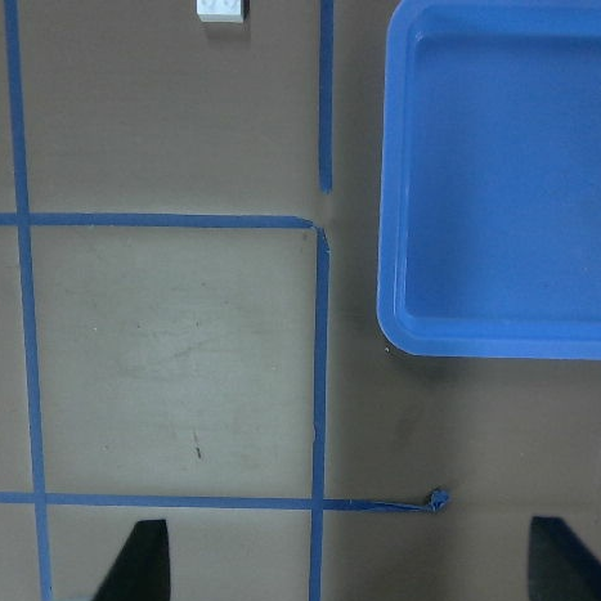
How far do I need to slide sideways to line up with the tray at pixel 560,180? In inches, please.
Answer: right 7.3 inches
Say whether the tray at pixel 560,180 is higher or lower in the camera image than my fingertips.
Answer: higher
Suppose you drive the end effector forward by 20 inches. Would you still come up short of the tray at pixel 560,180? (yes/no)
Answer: no
